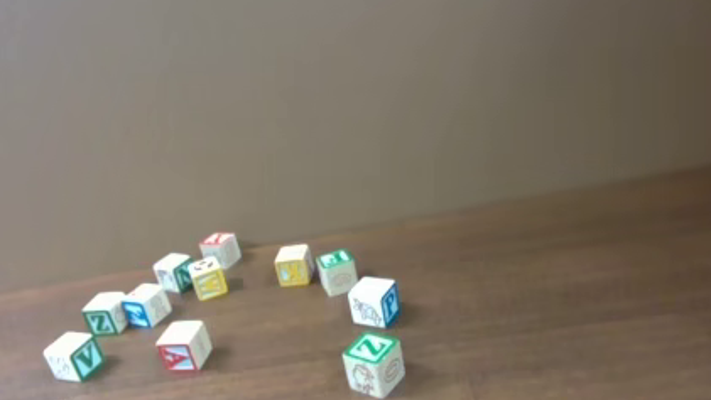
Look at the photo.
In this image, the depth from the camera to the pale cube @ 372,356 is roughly 373 millimeters.
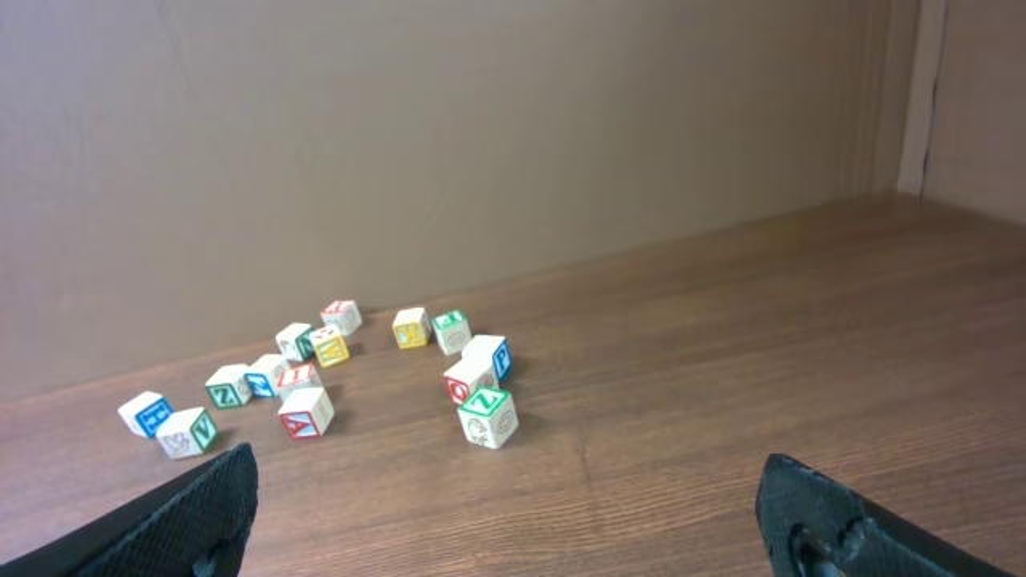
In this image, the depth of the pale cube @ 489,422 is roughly 371 millimeters.
